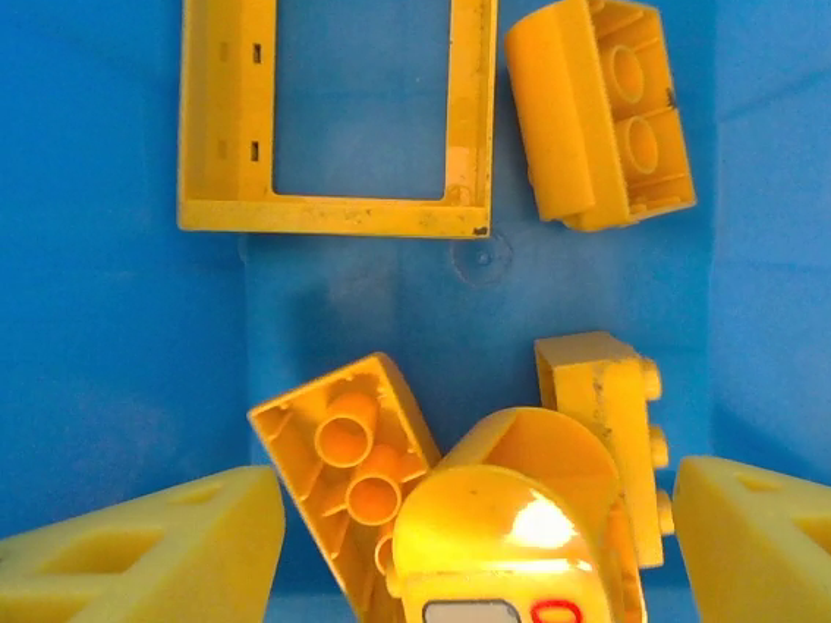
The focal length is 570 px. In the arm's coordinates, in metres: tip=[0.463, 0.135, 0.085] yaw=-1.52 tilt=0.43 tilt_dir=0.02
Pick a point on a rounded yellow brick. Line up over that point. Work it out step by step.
Rounded yellow brick: at (513, 521)
Going straight down, the gripper lands at: (476, 475)
Offset right in the picture ≈ 0.007 m
Offset up in the picture ≈ -0.006 m
Picture right, in the arm's axes = (cos(yaw), sin(yaw)) = (cos(-1.52), sin(-1.52)) = (0.051, -0.999)
Picture up, in the arm's axes = (-sin(yaw), cos(yaw)) = (0.999, 0.051)
Move = offset right × picture right + offset up × picture up = 0.007 × (0.051, -0.999) + (-0.006) × (0.999, 0.051) = (-0.006, -0.007) m
Goal = tip + move = (0.463, 0.135) + (-0.006, -0.007) = (0.457, 0.128) m
Distance to move = √((-0.006)² + (-0.007)²) = 0.009 m
Lined up before the move (within 0.02 m)? 0.009 < 0.02, so yes
